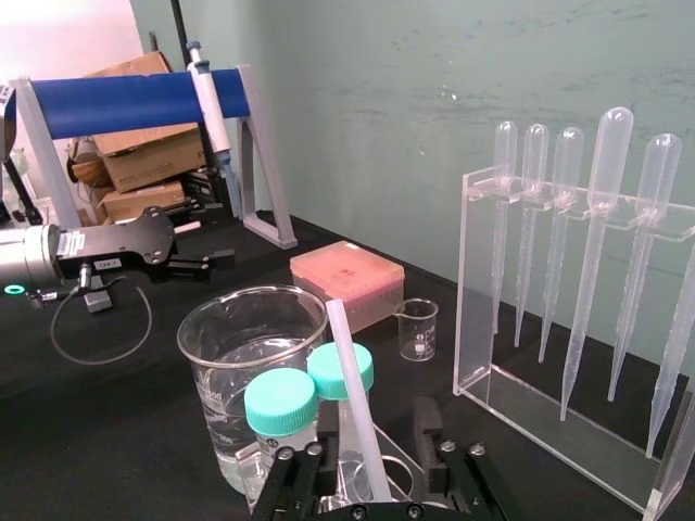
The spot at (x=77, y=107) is 23 centimeters above the table.
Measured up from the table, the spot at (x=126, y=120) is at 21 centimeters.
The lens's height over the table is 25 centimeters.
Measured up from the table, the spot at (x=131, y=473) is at 0 centimeters.
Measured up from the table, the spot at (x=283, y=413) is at 12 centimeters.
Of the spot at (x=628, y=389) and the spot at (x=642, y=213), the spot at (x=628, y=389) is lower.
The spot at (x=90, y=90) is 25 centimeters above the table.
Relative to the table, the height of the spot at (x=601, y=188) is 19 centimeters.
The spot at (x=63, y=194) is 14 centimeters above the table.
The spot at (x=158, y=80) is 26 centimeters above the table.
